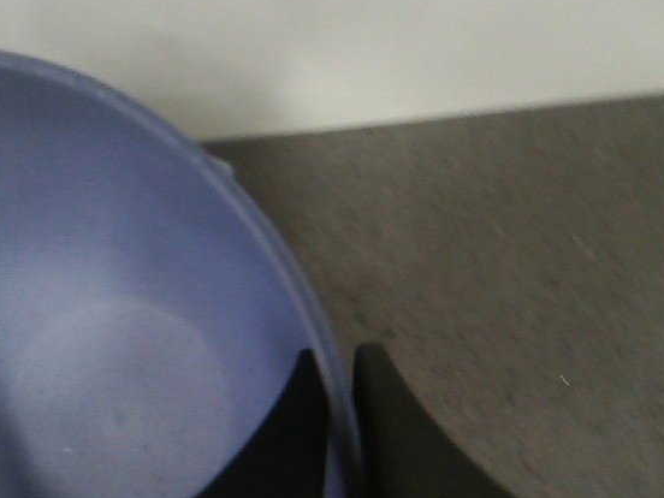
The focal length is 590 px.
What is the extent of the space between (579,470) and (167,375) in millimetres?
226

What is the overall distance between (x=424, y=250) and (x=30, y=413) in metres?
0.261

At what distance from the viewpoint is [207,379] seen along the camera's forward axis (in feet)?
0.531

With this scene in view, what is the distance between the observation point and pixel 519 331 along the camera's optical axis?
0.341 metres

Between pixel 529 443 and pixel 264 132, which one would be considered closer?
pixel 529 443

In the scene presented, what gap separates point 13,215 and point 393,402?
11.8cm

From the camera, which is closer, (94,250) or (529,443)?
(94,250)

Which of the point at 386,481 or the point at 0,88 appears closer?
the point at 386,481

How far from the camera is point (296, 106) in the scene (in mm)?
421

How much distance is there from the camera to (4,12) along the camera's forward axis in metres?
0.347

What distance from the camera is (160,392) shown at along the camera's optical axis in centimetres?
16.3

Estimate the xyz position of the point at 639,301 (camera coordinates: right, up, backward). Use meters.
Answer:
(0.177, -0.030, -0.339)

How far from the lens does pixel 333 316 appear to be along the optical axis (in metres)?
0.366

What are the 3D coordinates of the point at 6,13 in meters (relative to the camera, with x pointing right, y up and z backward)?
(-0.190, 0.137, -0.347)

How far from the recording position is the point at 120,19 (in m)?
0.353

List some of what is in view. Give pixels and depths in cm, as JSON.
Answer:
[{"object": "paler-blue bowl", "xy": [90, 316], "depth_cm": 16.8}]

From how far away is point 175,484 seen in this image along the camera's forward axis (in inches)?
6.24

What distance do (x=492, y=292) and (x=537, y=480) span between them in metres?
0.107
